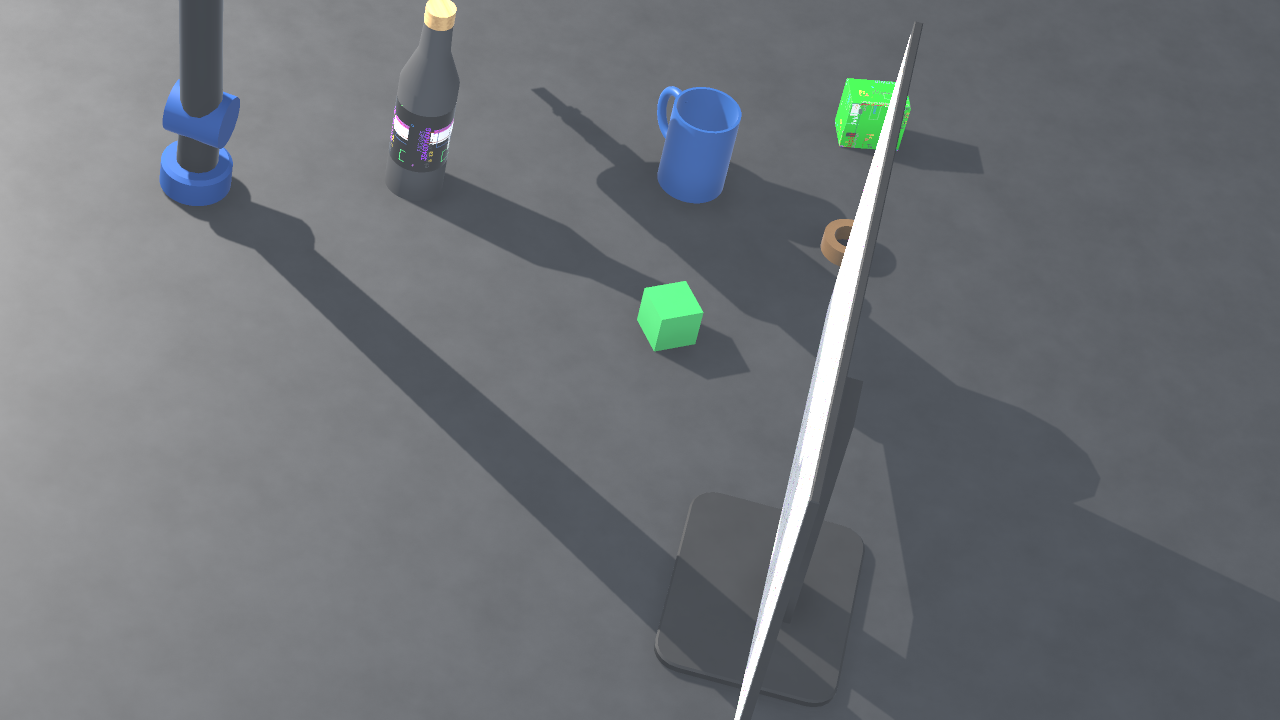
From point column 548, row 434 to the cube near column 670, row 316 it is 0.18 m.
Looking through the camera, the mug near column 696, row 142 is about 3.14 m away.
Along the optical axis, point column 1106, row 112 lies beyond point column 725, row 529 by 0.54 m.
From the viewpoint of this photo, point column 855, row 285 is 2.49 m away.
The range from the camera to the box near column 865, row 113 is 3.27 m.
